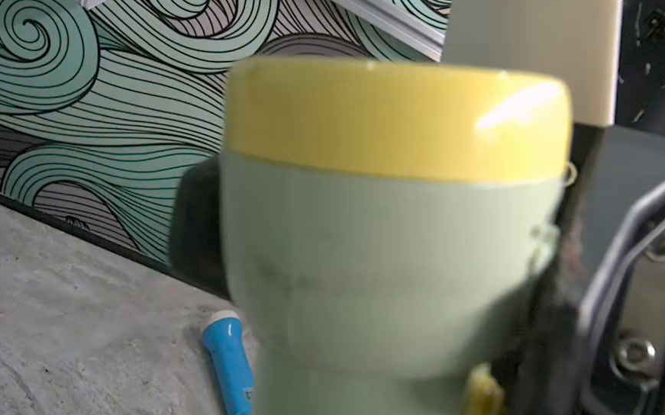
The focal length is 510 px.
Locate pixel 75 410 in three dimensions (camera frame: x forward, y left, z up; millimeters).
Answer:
(502, 244, -178)

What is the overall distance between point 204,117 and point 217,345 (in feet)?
0.884

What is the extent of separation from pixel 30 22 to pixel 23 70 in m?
0.060

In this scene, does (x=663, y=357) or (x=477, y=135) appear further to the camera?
(x=663, y=357)

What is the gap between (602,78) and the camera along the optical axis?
0.122 metres

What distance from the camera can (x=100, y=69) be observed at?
0.635 metres

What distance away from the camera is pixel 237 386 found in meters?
0.576

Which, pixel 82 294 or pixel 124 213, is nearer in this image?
pixel 82 294

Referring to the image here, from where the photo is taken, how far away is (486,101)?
5.3cm

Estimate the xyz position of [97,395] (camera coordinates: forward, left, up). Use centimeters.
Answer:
(52.2, 23.3, -17.2)

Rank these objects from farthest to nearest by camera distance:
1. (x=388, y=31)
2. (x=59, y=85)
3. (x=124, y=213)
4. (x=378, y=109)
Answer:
1. (x=124, y=213)
2. (x=59, y=85)
3. (x=388, y=31)
4. (x=378, y=109)

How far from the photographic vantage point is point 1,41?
61.6 cm

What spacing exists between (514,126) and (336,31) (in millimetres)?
593

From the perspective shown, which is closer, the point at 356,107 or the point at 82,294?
the point at 356,107

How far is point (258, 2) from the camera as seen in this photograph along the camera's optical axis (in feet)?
1.958

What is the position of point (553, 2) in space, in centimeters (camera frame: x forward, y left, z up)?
(12.5, -5.5, 4.8)

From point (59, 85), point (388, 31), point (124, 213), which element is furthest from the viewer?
point (124, 213)

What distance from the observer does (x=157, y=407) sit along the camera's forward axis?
1.785 ft

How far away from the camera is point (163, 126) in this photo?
0.672 m

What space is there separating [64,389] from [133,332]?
0.097 meters

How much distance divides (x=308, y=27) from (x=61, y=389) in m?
0.449

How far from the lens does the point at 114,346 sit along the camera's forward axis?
573 mm

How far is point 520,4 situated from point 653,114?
89mm
